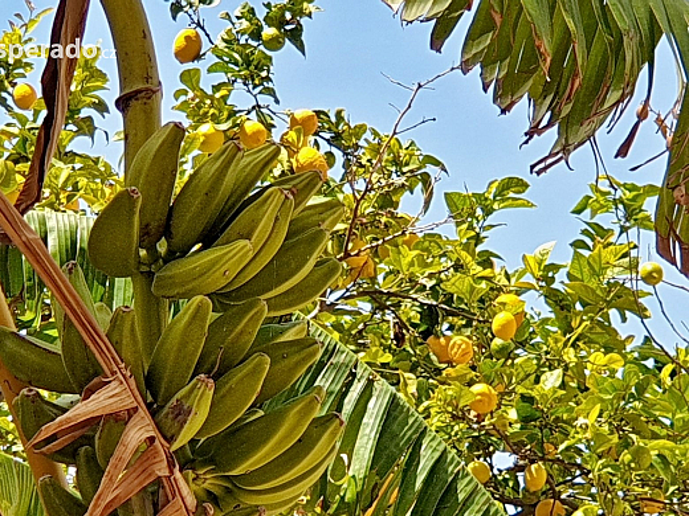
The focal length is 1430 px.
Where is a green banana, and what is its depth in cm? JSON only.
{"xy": [155, 180], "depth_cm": 158.5}
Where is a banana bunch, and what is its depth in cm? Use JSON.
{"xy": [217, 228], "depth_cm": 165.2}
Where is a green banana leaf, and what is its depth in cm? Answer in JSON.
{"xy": [376, 458], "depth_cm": 226.7}
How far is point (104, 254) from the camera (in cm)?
157.4
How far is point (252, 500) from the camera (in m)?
1.623
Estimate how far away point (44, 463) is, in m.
1.661
